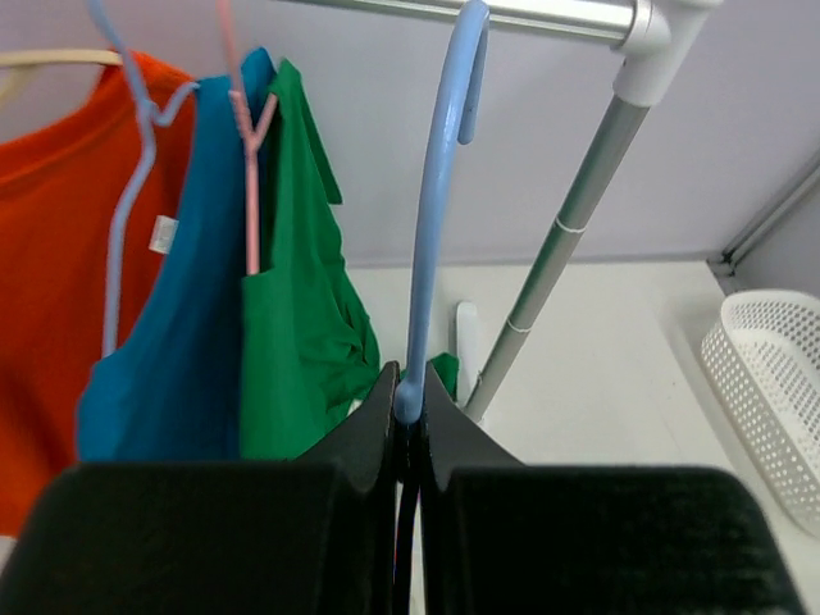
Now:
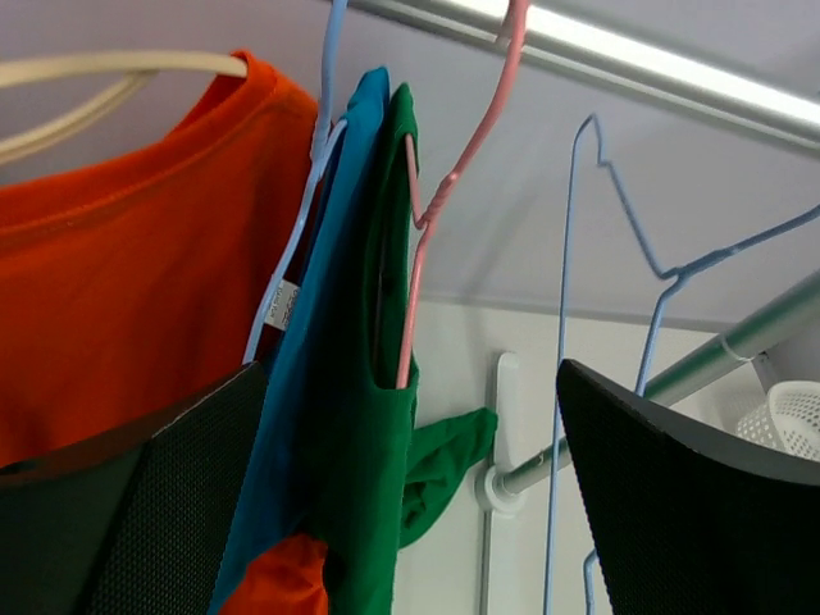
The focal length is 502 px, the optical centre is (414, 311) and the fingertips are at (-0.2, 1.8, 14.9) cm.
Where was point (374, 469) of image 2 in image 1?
[242, 340]
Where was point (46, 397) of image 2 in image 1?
[14, 350]
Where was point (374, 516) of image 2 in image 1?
[246, 376]
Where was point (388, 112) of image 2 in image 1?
[266, 81]
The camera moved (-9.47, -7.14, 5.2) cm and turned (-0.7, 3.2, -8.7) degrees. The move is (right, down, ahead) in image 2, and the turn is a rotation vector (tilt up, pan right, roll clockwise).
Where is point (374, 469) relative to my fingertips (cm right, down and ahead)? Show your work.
Same point in image 1: (242, 340)
Lens distortion: small
With the camera's turn undone = (242, 340) rotated by (0.7, -3.2, 8.7) degrees = (208, 305)
Disparity in x = 208 − 374 = -166 px
Pixels from centre = 208 − 414 = -206 px
Depth = (focal length × move right − pixels from centre × move ahead) / disparity = (502 × (-9.47) − (-206) × 5.2) / (-166) = (-4753.94 − (-1071.2)) / (-166) = -3682.74 / (-166) = 22.2 cm
Right of the camera = (x − centre x) × depth / focal length = (374 − 414) × 22.2 / 502 = -1.8 cm
Down from the camera = (y − centre y) × depth / focal length = (469 − 311) × 22.2 / 502 = 7.0 cm
From the fingertips = (right, down, depth) − fingertips = (-1.8, 7.0, 22.2) − (-0.2, 1.8, 14.9) = (-1.6, 5.2, 7.3) cm
Would the fingertips close on that exact spot? no
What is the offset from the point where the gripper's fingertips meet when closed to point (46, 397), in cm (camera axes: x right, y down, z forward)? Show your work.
Same point in image 1: (14, 350)
Lens distortion: small
With the camera's turn undone = (14, 350) rotated by (0.7, -3.2, 8.7) degrees = (-35, 280)
Disparity in y = 280 − 397 = -117 px
Pixels from centre = 280 − 311 = -31 px
Depth = (focal length × move down − pixels from centre × move ahead) / disparity = (502 × (-7.14) − (-31) × 5.2) / (-117) = (-3584.28 − (-161.2)) / (-117) = -3423.08 / (-117) = 29.3 cm
Right of the camera ≈ -21.8 cm
Down from the camera ≈ 5.1 cm
From the fingertips = (right, down, depth) − fingertips = (-21.8, 5.1, 29.3) − (-0.2, 1.8, 14.9) = (-21.6, 3.3, 14.4) cm
Would the fingertips close on that exact spot? no
